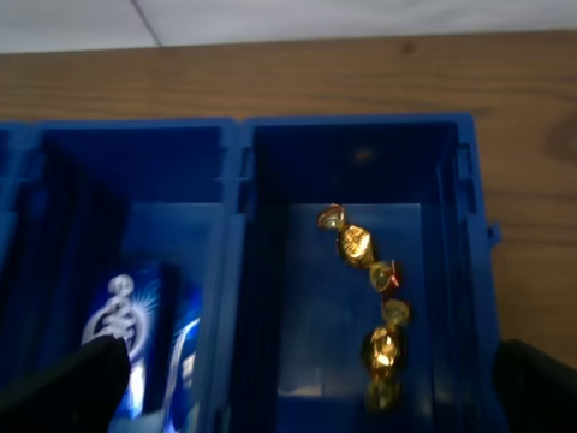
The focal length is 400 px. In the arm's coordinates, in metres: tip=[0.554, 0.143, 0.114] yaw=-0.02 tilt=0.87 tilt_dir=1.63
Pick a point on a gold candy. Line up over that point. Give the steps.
Gold candy: at (381, 344)
Spot straight below the gripper: (333, 357)
Offset right in the image ≈ 0.025 m
Offset up in the image ≈ 0.006 m
Image right, in the arm's axes = (cos(yaw), sin(yaw)) = (cos(-0.02), sin(-0.02)) = (1.000, -0.020)
Image up, in the arm's axes = (-sin(yaw), cos(yaw)) = (0.020, 1.000)
Move = offset right × image right + offset up × image up = 0.025 × (1.000, -0.020) + 0.006 × (0.020, 1.000) = (0.025, 0.005) m
Goal = tip + move = (0.554, 0.143) + (0.025, 0.005) = (0.579, 0.148) m
Distance to move = √(0.025² + 0.005²) = 0.025 m
Lined up before moving (within 0.02 m)? 0.025 ≥ 0.02, so no
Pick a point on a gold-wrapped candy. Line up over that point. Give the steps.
Gold-wrapped candy: at (355, 238)
Spot straight below the gripper: (333, 357)
Offset right in the image ≈ 0.012 m
Offset up in the image ≈ 0.063 m
Image right, in the arm's axes = (cos(yaw), sin(yaw)) = (cos(-0.02), sin(-0.02)) = (1.000, -0.020)
Image up, in the arm's axes = (-sin(yaw), cos(yaw)) = (0.020, 1.000)
Move = offset right × image right + offset up × image up = 0.012 × (1.000, -0.020) + 0.063 × (0.020, 1.000) = (0.013, 0.063) m
Goal = tip + move = (0.554, 0.143) + (0.013, 0.063) = (0.567, 0.206) m
Distance to move = √(0.013² + 0.063²) = 0.064 m
Lined up before moving (within 0.02 m)? 0.064 ≥ 0.02, so no
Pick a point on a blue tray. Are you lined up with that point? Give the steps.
Blue tray: at (200, 194)
Spot straight below the gripper: (333, 357)
Offset right in the image ≈ -0.080 m
Offset up in the image ≈ 0.090 m
Image right, in the arm's axes = (cos(yaw), sin(yaw)) = (cos(-0.02), sin(-0.02)) = (1.000, -0.020)
Image up, in the arm's axes = (-sin(yaw), cos(yaw)) = (0.020, 1.000)
Move = offset right × image right + offset up × image up = -0.080 × (1.000, -0.020) + 0.090 × (0.020, 1.000) = (-0.078, 0.092) m
Goal = tip + move = (0.554, 0.143) + (-0.078, 0.092) = (0.476, 0.235) m
Distance to move = √((-0.078)² + 0.092²) = 0.121 m
Lined up (within 0.02 m)? 0.121 ≥ 0.02, so no
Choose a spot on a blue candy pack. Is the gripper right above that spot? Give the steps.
Blue candy pack: at (128, 298)
Spot straight below the gripper: (333, 357)
Offset right in the image ≈ -0.108 m
Offset up in the image ≈ 0.026 m
Image right, in the arm's axes = (cos(yaw), sin(yaw)) = (cos(-0.02), sin(-0.02)) = (1.000, -0.020)
Image up, in the arm's axes = (-sin(yaw), cos(yaw)) = (0.020, 1.000)
Move = offset right × image right + offset up × image up = -0.108 × (1.000, -0.020) + 0.026 × (0.020, 1.000) = (-0.107, 0.028) m
Goal = tip + move = (0.554, 0.143) + (-0.107, 0.028) = (0.447, 0.171) m
Distance to move = √((-0.107)² + 0.028²) = 0.111 m
Lined up (within 0.02 m)? 0.111 ≥ 0.02, so no
